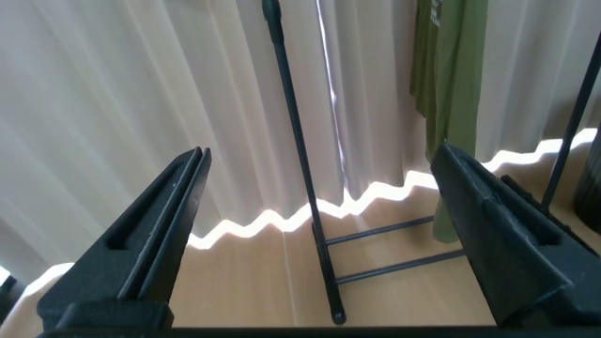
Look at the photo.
* **nearest to cam (point x=233, y=288|point x=393, y=44):** Point x=393, y=44.
* **point x=383, y=299 camera distance:** 965 millimetres.
* **Euclidean point x=368, y=243–point x=233, y=288:** 521 millimetres.
* **lens-to-point x=68, y=225 distance:** 1137 millimetres.
